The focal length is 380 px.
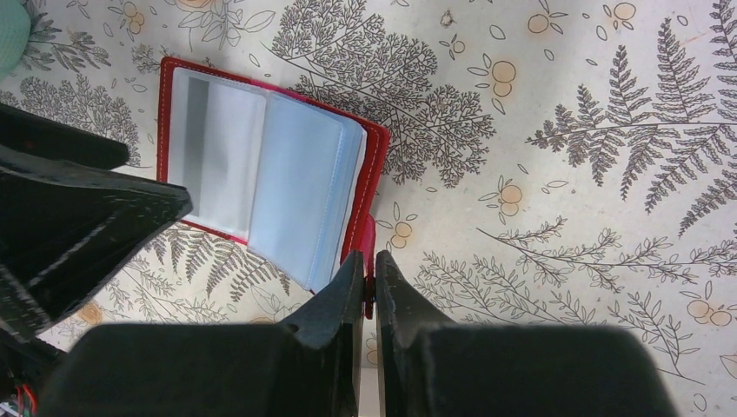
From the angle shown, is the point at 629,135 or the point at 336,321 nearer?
the point at 336,321

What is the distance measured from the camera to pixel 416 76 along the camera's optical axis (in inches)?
7.45

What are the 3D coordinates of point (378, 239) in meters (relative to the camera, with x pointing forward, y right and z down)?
(0.221, 0.004, 0.016)

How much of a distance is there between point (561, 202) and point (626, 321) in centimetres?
7.2

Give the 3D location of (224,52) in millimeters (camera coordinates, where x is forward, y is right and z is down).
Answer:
(215, -85, -92)

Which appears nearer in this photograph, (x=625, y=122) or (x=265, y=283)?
(x=625, y=122)

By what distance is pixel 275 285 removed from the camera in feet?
0.83

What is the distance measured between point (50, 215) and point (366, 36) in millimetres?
158

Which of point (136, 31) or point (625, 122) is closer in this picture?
point (625, 122)

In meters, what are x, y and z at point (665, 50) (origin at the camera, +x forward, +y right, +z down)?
(0.158, 0.124, -0.069)

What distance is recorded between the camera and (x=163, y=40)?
224mm

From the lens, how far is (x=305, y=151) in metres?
0.19

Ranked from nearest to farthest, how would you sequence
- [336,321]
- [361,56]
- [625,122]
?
[336,321] < [625,122] < [361,56]

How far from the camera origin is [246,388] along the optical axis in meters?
0.03

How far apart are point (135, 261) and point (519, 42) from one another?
0.30 m

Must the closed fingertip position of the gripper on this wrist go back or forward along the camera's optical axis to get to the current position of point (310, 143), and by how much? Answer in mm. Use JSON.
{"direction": "forward", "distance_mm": 34}

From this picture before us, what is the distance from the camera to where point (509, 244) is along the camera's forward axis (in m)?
0.20

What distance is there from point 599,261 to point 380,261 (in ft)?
0.41

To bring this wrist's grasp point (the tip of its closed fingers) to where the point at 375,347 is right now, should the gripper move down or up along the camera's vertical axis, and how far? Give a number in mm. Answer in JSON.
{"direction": "down", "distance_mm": 69}

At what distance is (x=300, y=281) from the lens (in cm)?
20.6

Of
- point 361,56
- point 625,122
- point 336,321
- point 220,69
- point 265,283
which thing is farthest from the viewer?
point 265,283

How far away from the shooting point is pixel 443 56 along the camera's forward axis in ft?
0.60

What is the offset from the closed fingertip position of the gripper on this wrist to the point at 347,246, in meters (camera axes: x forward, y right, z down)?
(0.042, -0.012, -0.001)

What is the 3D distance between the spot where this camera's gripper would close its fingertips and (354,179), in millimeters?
46

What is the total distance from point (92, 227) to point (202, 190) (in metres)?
0.08

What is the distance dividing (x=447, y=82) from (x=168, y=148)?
17.3 cm

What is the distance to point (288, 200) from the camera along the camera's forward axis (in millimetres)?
201
